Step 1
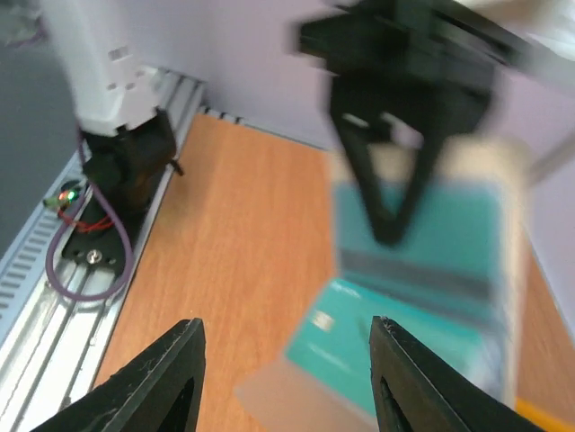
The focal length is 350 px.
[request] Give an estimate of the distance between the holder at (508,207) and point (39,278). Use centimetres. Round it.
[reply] around 43 centimeters
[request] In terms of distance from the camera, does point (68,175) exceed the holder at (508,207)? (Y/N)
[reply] Y
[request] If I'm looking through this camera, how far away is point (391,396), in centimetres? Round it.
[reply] around 8 centimeters
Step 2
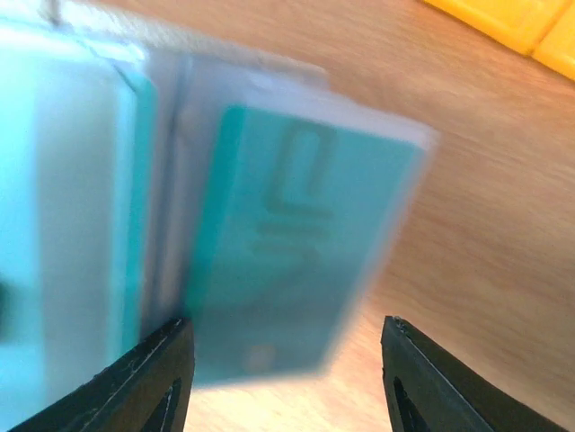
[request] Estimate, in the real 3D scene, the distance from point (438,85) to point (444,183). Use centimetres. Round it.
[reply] around 8 centimeters
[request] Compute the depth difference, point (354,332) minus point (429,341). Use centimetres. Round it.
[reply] around 15 centimeters
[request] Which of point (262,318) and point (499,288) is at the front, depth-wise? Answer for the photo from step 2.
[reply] point (262,318)
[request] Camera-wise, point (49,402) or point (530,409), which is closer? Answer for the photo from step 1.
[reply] point (49,402)
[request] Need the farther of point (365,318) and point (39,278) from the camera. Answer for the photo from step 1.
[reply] point (39,278)
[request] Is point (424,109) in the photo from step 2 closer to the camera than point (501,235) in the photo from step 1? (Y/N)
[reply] N
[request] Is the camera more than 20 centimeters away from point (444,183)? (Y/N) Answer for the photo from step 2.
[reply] Y
